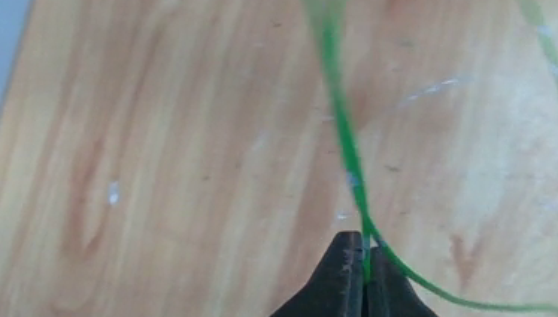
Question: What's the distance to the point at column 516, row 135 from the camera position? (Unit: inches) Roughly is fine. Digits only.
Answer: 10

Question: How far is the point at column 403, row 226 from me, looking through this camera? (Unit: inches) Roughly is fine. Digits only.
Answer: 10

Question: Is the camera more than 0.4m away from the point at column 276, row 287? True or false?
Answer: False.

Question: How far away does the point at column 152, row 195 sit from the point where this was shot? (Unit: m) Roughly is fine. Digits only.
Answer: 0.28

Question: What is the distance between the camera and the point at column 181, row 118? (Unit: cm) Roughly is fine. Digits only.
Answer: 28

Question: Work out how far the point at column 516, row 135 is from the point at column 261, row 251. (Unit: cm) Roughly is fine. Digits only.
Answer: 11

